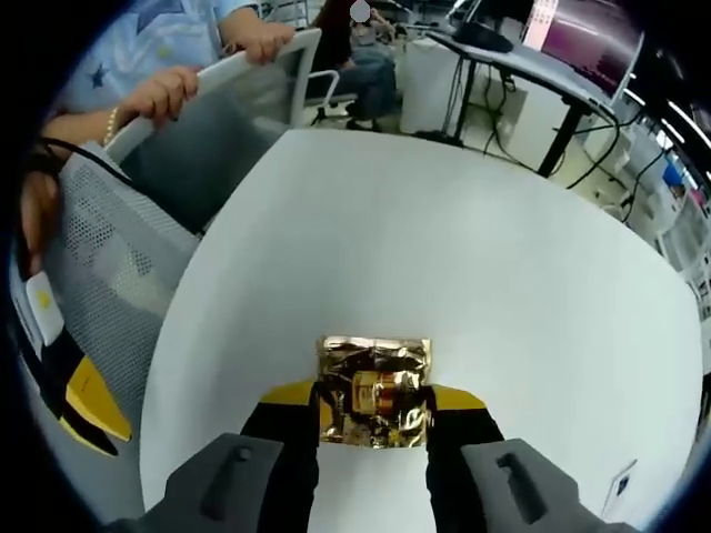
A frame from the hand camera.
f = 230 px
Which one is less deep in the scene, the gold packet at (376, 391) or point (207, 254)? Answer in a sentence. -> Of the gold packet at (376, 391) and point (207, 254), the camera is closer to the gold packet at (376, 391).
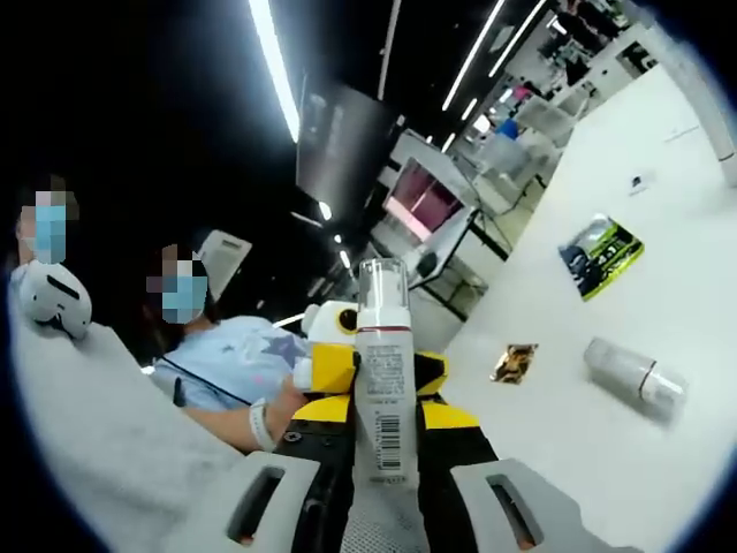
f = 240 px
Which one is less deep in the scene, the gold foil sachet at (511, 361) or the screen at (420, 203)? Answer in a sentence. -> Of the gold foil sachet at (511, 361) and the screen at (420, 203), the camera is closer to the gold foil sachet.
